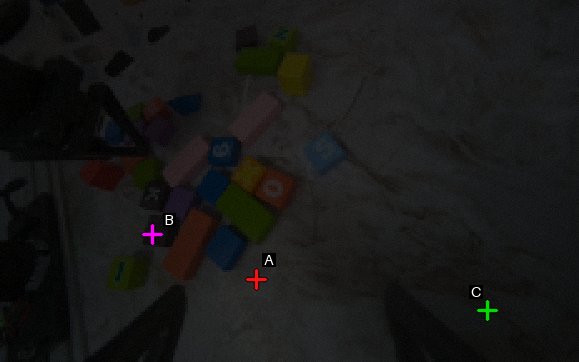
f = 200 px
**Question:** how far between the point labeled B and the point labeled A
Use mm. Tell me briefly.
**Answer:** Somewhere around 120 millimetres.

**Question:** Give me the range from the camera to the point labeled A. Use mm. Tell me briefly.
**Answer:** Maybe 186 millimetres.

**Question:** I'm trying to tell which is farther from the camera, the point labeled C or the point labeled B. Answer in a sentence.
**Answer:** I'd go with the point labeled B.

